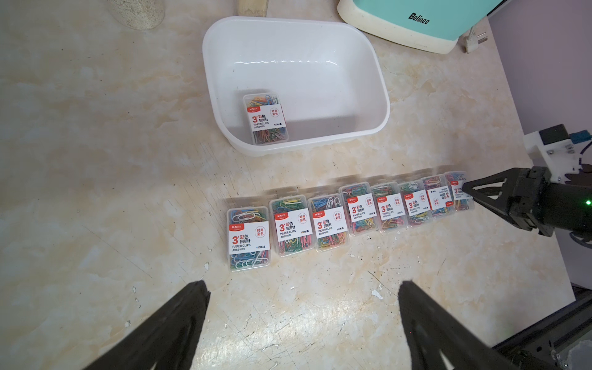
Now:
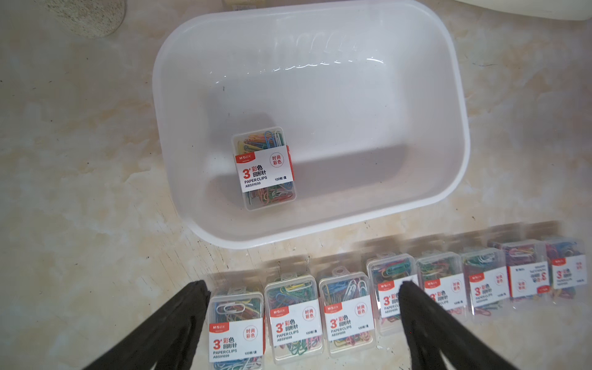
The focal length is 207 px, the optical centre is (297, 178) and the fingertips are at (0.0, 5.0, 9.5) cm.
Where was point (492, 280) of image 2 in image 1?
[418, 198]
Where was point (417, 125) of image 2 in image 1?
[360, 103]
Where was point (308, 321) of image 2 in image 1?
[302, 223]
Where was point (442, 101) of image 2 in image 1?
[372, 83]
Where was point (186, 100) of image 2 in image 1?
[213, 70]
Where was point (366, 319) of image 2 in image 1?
[341, 223]
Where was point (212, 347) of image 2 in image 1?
[231, 242]
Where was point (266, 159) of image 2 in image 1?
[268, 111]
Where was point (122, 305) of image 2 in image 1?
[151, 222]
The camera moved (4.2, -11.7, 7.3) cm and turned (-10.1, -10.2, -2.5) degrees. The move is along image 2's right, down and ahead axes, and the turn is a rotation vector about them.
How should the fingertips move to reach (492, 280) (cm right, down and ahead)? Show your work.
Match in image 1: (418, 198)
Lens distortion: small
Without the rotation = (418, 198) rotated by (10.1, 10.2, 2.5) degrees = (473, 168)
Shift in y = 168 - 280 = -112 px
Pixels from centre = 168 - 178 = -10 px
Depth = (focal length * move down - pixels from centre * move ahead) / shift = (207 * (-11.7) - (-10) * 7.3) / (-112) = (-2421.9 - (-73)) / (-112) = -2348.9 / (-112) = 21.0 cm
Right of the camera ~ 19.8 cm
Down from the camera ~ 9.7 cm
Offset = (right, down, depth) - fingertips = (19.8, 9.7, 21.0) - (0.0, 5.0, 9.5) = (19.8, 4.7, 11.5) cm
Between the fingers? no
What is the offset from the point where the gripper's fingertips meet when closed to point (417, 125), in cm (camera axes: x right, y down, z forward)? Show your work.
Match in image 1: (360, 103)
Lens distortion: small
Without the rotation = (360, 103) rotated by (10.1, 10.2, 2.5) degrees = (416, 54)
Shift in y = 54 - 125 = -71 px
Pixels from centre = 54 - 178 = -124 px
Depth = (focal length * move down - pixels from centre * move ahead) / shift = (207 * (-11.7) - (-124) * 7.3) / (-71) = (-2421.9 - (-905.2)) / (-71) = -1516.7 / (-71) = 21.4 cm
Right of the camera ~ 12.4 cm
Down from the camera ~ -5.1 cm
Offset = (right, down, depth) - fingertips = (12.4, -5.1, 21.4) - (0.0, 5.0, 9.5) = (12.4, -10.1, 11.9) cm
Between the fingers? no
